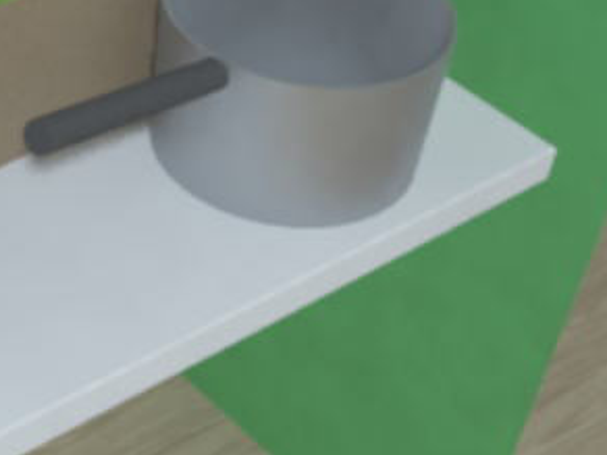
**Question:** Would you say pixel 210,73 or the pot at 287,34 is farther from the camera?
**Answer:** The pot at 287,34.

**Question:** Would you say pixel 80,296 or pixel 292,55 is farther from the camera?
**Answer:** Pixel 292,55.

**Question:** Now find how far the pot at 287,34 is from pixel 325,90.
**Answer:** 21.1 centimeters.

